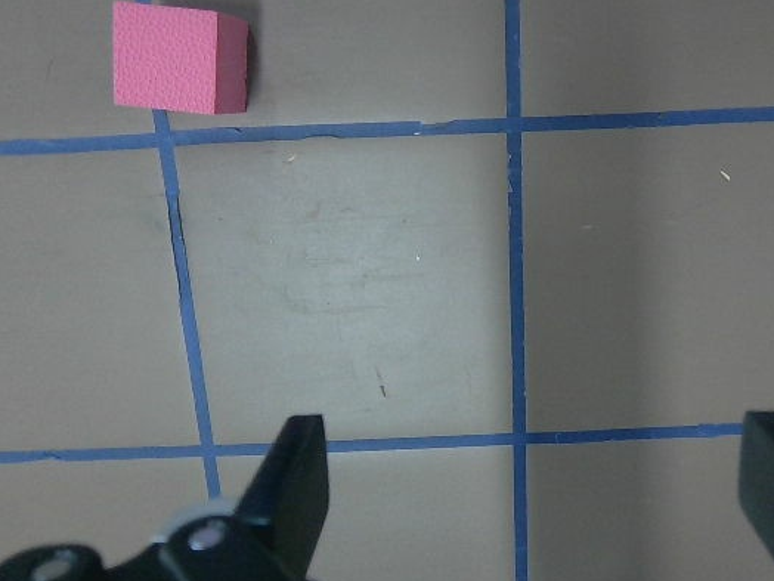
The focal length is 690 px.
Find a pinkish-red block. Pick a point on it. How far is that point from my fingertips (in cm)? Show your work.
Where the fingertips would meet: pixel (533, 423), depth: about 15.9 cm
Pinkish-red block: pixel (180, 58), depth: about 40.5 cm
Ahead = object depth - fingertip depth = 40.5 - 15.9 = 24.6 cm
Right of the fingertips: about -18.9 cm
Down from the fingertips: about -15.4 cm
Total distance = sqrt(ahead^2 + right^2 + down^2) = sqrt(24.6^2 + (-18.9)^2 + (-15.4)^2) = 34.6 cm
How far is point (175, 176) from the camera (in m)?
0.484
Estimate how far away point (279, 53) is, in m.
0.464
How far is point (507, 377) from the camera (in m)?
0.526
